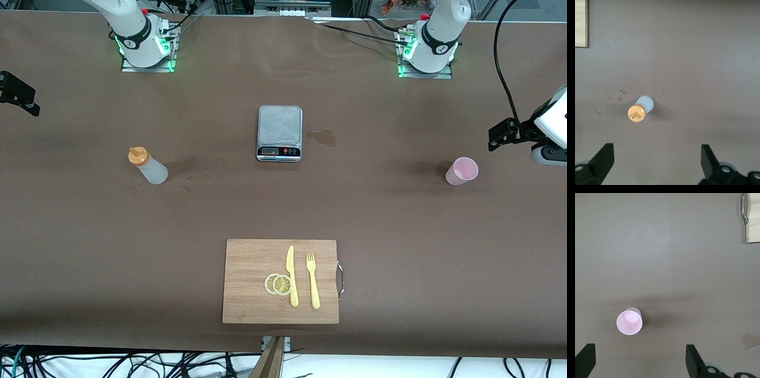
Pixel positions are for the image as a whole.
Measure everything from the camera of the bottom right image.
**Robot self-check: advance 170 millimeters in gripper direction; still short of the cup at pixel (629, 321)? Write 1 for yes and 0 for no.**
1

**Quick one: lateral offset from the jaws to the cup at pixel (629, 321) in mm?**
left 66

